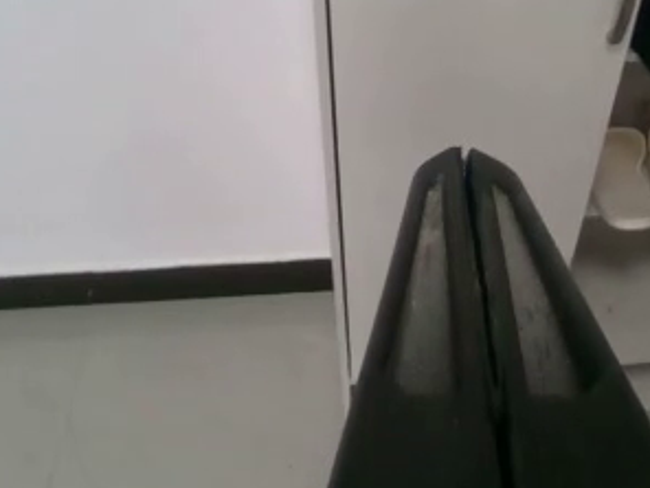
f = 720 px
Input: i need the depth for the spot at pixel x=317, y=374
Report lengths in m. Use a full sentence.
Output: Along the camera's viewing axis, the spot at pixel x=317, y=374 is 0.969 meters out.
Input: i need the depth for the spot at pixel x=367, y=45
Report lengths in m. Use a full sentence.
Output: Along the camera's viewing axis, the spot at pixel x=367, y=45 is 0.488 meters out.
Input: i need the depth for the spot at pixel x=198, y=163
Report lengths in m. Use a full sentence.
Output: Along the camera's viewing axis, the spot at pixel x=198, y=163 is 0.890 meters out.
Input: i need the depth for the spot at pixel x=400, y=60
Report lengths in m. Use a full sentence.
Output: Along the camera's viewing axis, the spot at pixel x=400, y=60 is 0.498 meters out.
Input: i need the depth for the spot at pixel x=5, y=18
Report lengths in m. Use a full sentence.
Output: Along the camera's viewing axis, the spot at pixel x=5, y=18 is 0.755 meters out.
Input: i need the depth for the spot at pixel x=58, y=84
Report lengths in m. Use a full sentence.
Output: Along the camera's viewing axis, the spot at pixel x=58, y=84 is 0.808 meters out.
